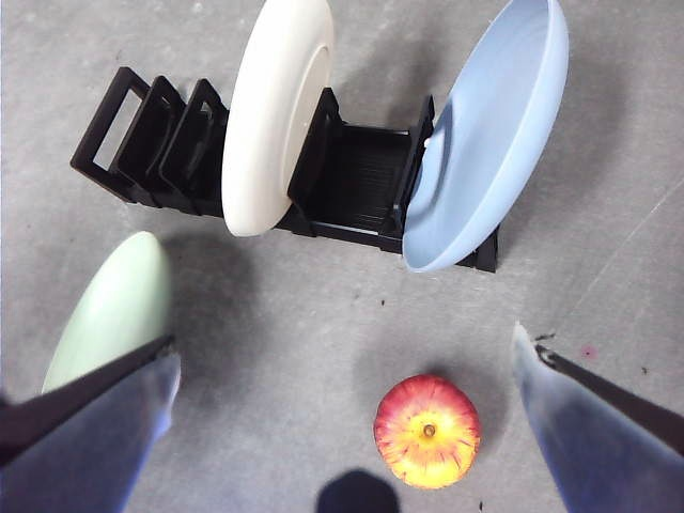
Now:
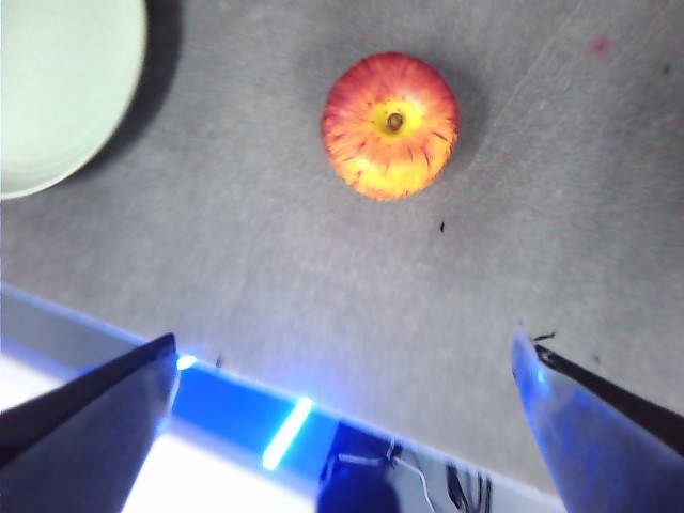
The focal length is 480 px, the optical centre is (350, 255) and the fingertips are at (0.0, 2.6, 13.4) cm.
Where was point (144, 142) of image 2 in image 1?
[239, 428]
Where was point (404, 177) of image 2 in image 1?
[440, 476]
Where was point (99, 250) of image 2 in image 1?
out of view
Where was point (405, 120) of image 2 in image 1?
[437, 429]
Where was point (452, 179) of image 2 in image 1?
[485, 462]
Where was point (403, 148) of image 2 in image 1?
[437, 453]
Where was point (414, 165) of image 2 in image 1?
[446, 466]
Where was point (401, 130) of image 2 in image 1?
[434, 437]
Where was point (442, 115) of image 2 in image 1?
[465, 427]
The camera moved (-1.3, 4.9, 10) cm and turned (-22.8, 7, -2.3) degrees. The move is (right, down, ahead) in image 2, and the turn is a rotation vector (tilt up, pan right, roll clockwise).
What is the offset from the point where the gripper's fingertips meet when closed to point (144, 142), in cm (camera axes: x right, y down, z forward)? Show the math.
Same point in image 1: (239, 428)
Lens distortion: small
Without the rotation = (239, 428) rotated by (22.8, -7, 2.3) degrees = (180, 227)
Shift in y = 227 - 142 = 85 px
Pixels from centre = 227 - 255 = -28 px
Depth = (focal length * move down - pixels from centre * move ahead) / shift = (480 * 4.9 - (-28) * 10) / 85 = (2352 - (-280)) / 85 = 2632 / 85 = 31.0 cm
Right of the camera ~ -13.1 cm
Down from the camera ~ -7.2 cm
From the fingertips = (right, down, depth) - fingertips = (-13.1, -7.2, 31.0) - (0.0, 2.6, 13.4) = (-13.1, -9.8, 17.6) cm
Would closing now pinch that exact spot? no
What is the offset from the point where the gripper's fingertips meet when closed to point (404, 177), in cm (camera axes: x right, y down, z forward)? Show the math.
Same point in image 1: (440, 476)
Lens distortion: small
Without the rotation = (440, 476) rotated by (22.8, -7, 2.3) degrees = (370, 271)
Shift in y = 271 - 177 = 94 px
Pixels from centre = 271 - 255 = 16 px
Depth = (focal length * move down - pixels from centre * move ahead) / shift = (480 * 4.9 - 16 * 10) / 94 = (2352 - 160) / 94 = 2192 / 94 = 23.3 cm
Right of the camera = (x - centre x) * depth / focal length = (404 - 350) * 23.3 / 480 = 2.6 cm
Down from the camera = (y - centre y) * depth / focal length = (177 - 255) * 23.3 / 480 = -3.8 cm
From the fingertips = (right, down, depth) - fingertips = (2.6, -3.8, 23.3) - (0.0, 2.6, 13.4) = (2.6, -6.4, 9.9) cm
Would closing now pinch that exact spot? no
